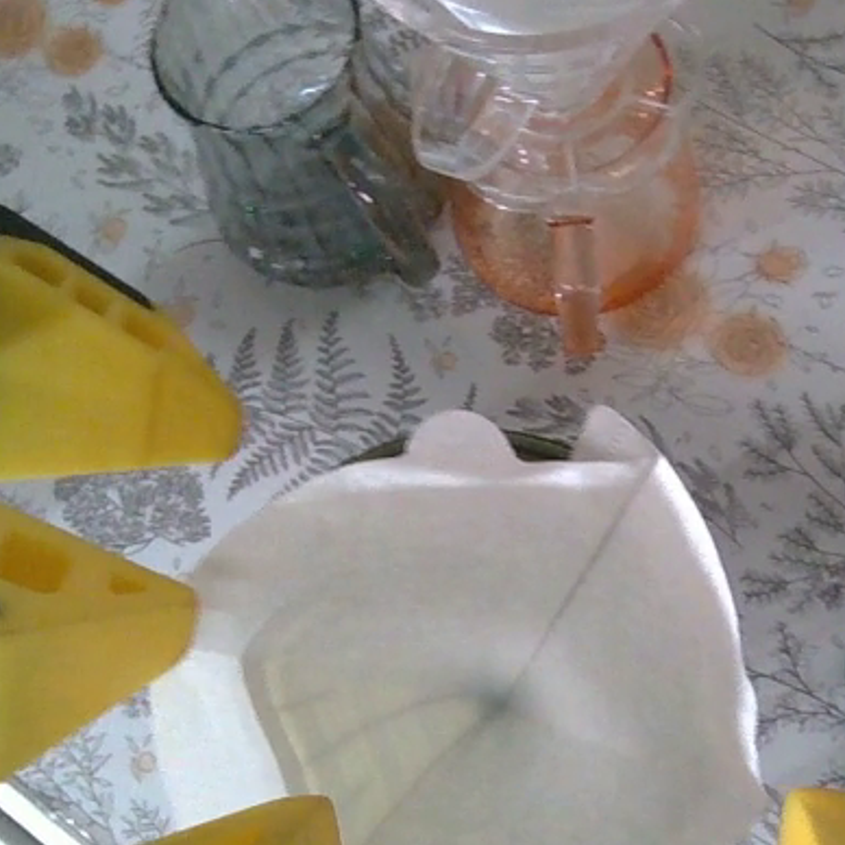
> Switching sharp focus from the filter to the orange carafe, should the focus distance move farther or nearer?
farther
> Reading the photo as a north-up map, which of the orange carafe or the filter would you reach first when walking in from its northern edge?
the orange carafe
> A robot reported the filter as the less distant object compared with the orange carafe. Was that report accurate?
yes
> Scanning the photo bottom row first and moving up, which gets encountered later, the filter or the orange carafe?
the orange carafe
